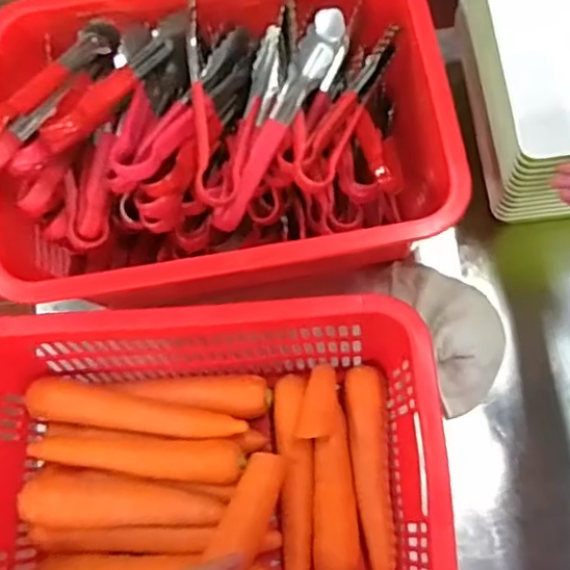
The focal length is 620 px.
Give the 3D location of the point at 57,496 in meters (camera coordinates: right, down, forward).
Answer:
(-0.217, 0.205, 0.626)

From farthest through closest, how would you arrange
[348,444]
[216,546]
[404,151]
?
[404,151]
[348,444]
[216,546]

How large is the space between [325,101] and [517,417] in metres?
0.413

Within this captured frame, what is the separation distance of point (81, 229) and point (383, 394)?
1.167 feet

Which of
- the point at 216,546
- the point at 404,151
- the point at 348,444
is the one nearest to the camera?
the point at 216,546

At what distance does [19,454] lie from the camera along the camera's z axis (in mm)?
686

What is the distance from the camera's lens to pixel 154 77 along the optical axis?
0.692 metres

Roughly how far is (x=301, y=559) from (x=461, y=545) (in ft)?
0.573

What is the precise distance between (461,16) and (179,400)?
551 mm

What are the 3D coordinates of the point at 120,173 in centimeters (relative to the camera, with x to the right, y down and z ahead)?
(-14.8, -10.1, 59.7)

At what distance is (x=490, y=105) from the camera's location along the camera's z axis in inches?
26.07

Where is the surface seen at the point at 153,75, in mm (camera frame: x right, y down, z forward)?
(-136, -221, 692)

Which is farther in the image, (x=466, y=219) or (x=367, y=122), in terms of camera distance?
(x=466, y=219)

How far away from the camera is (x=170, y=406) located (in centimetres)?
66.5

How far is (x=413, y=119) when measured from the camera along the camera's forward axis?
2.288ft

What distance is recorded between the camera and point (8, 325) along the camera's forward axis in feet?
2.073

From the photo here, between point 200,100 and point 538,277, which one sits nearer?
point 200,100

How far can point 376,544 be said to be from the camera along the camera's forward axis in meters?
0.632

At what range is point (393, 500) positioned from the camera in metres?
0.644

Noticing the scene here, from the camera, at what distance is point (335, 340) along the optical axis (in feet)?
2.110

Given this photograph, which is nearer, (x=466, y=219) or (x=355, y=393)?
(x=355, y=393)

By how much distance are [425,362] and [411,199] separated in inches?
9.57

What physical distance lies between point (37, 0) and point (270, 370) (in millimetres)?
472
